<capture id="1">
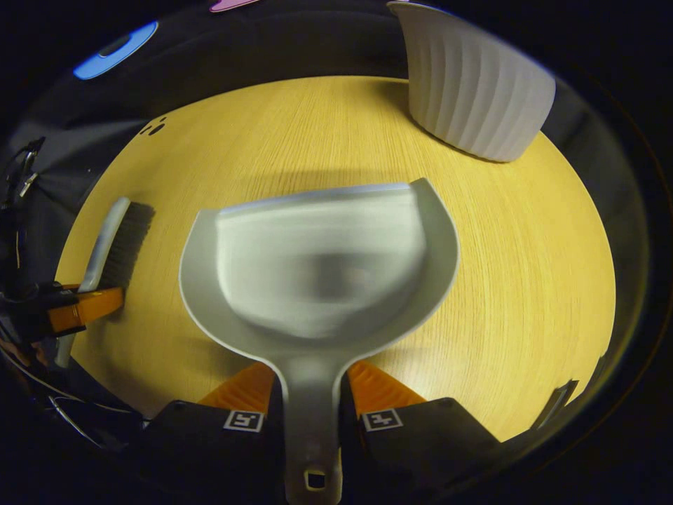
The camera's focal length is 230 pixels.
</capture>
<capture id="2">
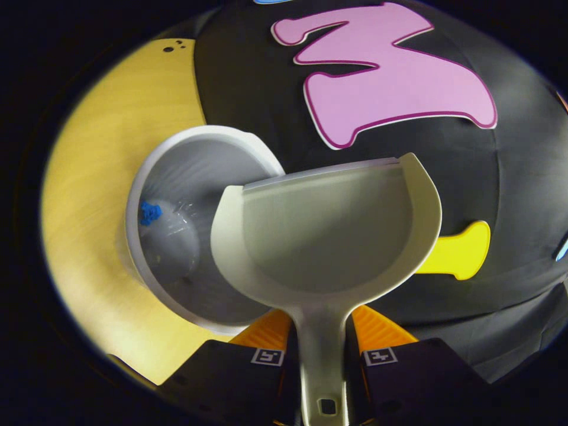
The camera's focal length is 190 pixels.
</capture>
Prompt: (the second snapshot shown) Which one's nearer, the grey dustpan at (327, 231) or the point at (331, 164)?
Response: grey dustpan at (327, 231)

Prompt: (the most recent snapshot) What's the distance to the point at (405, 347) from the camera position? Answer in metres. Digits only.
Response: 0.053

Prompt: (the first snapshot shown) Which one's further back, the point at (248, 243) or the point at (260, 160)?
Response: point at (260, 160)

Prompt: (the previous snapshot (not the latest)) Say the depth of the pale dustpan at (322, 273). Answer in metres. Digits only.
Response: 0.170

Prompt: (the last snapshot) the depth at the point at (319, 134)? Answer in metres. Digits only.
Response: 0.251

